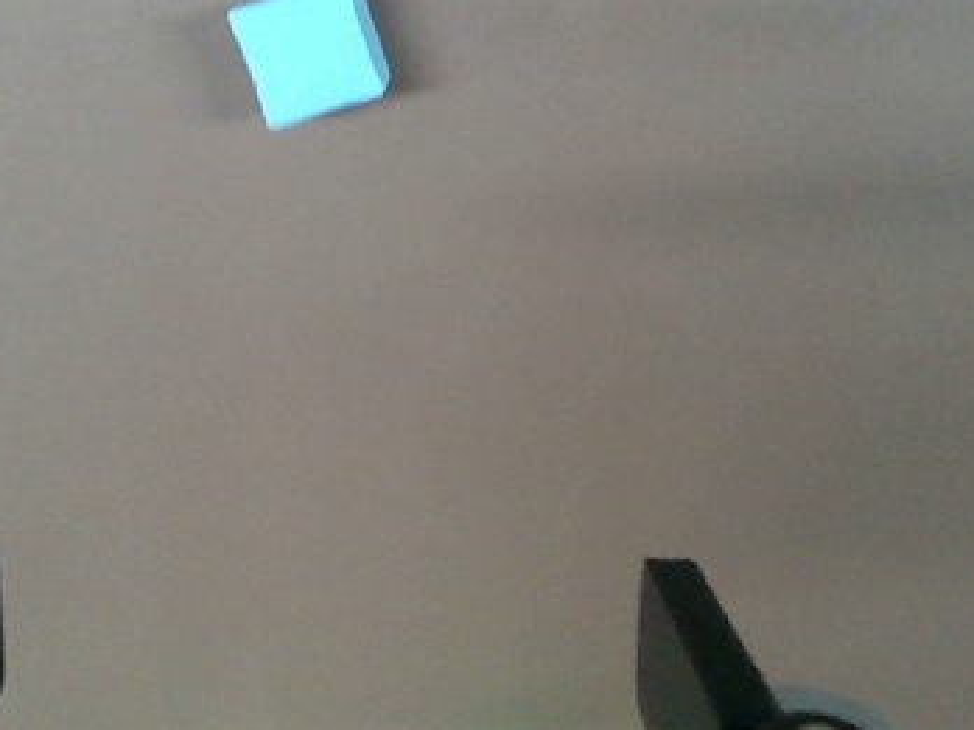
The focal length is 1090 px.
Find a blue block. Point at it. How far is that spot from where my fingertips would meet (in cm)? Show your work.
Where the fingertips would meet: at (321, 620), depth ≈ 16.4 cm
Blue block: at (309, 43), depth ≈ 51.1 cm
Ahead = object depth − fingertip depth = 51.1 − 16.4 = 34.7 cm
Right of the fingertips ≈ -2.7 cm
Down from the fingertips ≈ -14.1 cm
Straight-line distance = √(ahead² + right² + down²) = √(34.7² + (-2.7)² + (-14.1)²) = 37.6 cm
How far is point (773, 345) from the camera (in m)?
0.606
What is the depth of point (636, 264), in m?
0.596
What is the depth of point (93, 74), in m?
0.579
